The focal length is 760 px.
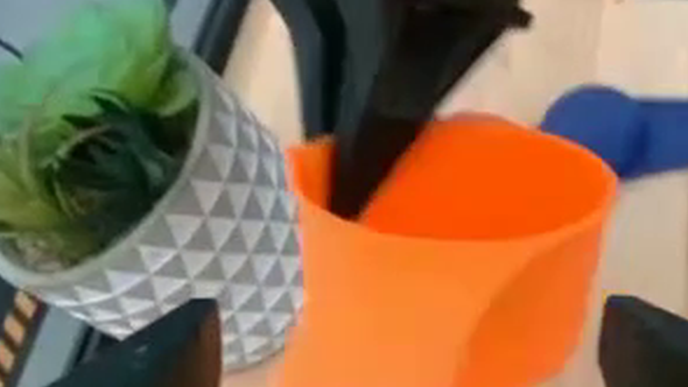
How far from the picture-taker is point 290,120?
1.559 ft

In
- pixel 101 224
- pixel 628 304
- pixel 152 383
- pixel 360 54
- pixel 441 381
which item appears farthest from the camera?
pixel 101 224

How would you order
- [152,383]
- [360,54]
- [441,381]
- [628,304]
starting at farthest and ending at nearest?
[360,54], [441,381], [628,304], [152,383]

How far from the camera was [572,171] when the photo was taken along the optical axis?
206mm

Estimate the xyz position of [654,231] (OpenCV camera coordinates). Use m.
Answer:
(0.138, 0.017, 0.335)

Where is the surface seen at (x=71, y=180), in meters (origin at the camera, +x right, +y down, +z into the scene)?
(-0.107, -0.005, 0.296)

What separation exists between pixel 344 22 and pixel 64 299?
0.19 m

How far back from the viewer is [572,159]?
0.676 ft

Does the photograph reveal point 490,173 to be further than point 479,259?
Yes

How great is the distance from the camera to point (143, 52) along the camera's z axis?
30.8 cm

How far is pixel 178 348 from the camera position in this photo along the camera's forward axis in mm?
87

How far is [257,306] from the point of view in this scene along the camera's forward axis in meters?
0.36

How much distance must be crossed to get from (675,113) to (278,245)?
0.645 ft

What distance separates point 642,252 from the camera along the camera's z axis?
0.33 meters

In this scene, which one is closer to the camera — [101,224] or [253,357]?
[101,224]

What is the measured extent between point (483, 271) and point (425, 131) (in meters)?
0.09

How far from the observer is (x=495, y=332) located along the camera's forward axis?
0.17 metres

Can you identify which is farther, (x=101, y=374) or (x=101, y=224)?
(x=101, y=224)

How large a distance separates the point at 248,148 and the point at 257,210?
1.11 inches

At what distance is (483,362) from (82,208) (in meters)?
0.19

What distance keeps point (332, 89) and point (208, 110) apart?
0.352 feet

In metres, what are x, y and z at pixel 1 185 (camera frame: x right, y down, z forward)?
(-0.131, -0.003, 0.288)

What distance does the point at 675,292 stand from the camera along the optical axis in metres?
0.32
